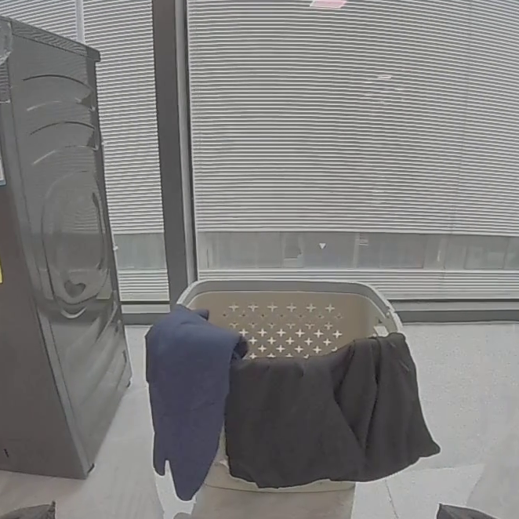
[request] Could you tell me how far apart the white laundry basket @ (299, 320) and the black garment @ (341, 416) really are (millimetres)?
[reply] ~287 mm.
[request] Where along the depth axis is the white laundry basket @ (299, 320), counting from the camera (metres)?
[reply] ~0.850 m.
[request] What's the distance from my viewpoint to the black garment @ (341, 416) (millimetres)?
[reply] ~600 mm.
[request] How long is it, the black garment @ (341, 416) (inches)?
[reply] ~12.2 in.
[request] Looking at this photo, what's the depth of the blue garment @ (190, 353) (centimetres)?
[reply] ~58.4 cm.
